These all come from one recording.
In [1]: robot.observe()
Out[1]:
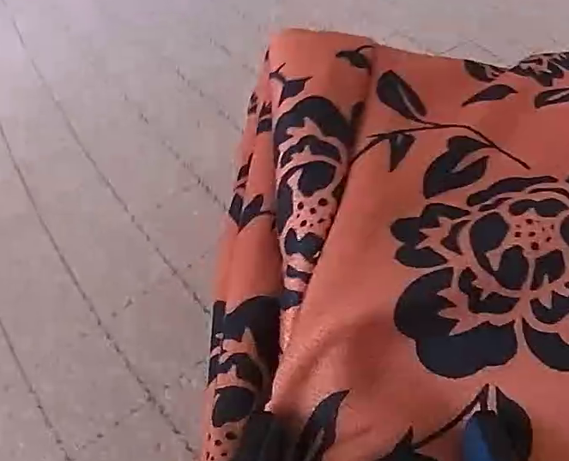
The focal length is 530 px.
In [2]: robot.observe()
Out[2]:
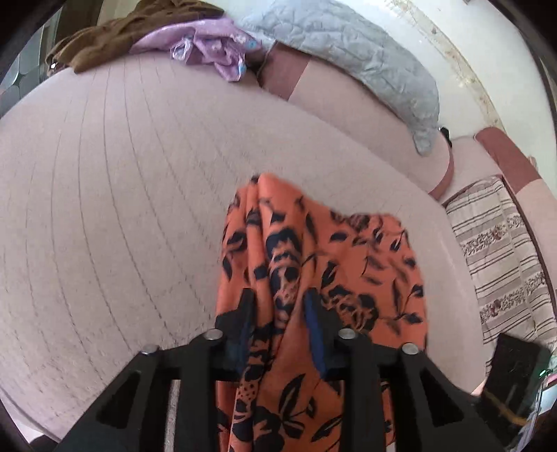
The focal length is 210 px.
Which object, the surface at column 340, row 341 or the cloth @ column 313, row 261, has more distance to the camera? Probably the cloth @ column 313, row 261.
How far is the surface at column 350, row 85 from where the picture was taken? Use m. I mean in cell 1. About 0.176 meters from the camera.
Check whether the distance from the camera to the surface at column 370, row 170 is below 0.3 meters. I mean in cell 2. No.
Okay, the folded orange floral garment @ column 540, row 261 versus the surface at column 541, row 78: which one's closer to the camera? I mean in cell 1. Looks like the folded orange floral garment @ column 540, row 261.
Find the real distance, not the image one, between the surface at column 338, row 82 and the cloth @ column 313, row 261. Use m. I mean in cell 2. It's about 0.502 meters.
